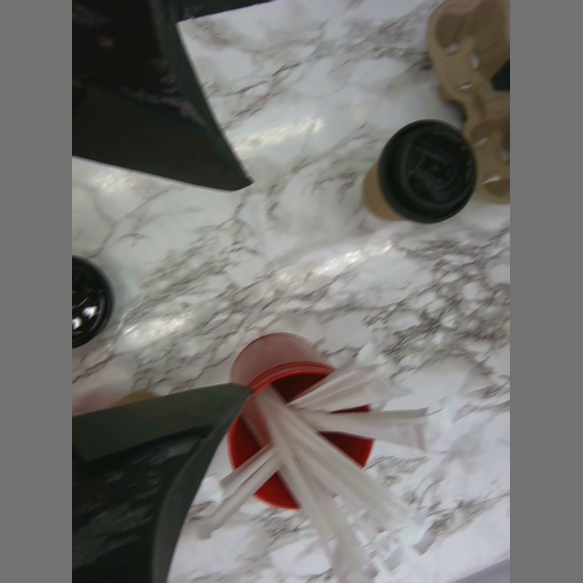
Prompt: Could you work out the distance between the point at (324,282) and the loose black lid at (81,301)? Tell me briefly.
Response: Around 245 mm.

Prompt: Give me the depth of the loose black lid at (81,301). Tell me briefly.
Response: Somewhere near 355 mm.

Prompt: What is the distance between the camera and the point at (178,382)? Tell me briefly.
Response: Close to 403 mm.

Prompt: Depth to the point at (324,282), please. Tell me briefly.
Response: The depth is 422 mm.

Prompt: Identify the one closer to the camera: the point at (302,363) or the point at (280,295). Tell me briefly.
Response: The nearer one is the point at (302,363).

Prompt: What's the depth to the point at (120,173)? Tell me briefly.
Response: About 384 mm.

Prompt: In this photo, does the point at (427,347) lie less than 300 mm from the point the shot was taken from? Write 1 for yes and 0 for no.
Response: 0

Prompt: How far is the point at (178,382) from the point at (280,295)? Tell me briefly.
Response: Roughly 143 mm in a straight line.

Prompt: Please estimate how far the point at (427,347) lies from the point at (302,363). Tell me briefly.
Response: Around 221 mm, point to point.

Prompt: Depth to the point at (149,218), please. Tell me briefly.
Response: It's 390 mm away.

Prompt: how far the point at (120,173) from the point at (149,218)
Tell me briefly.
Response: Roughly 53 mm.

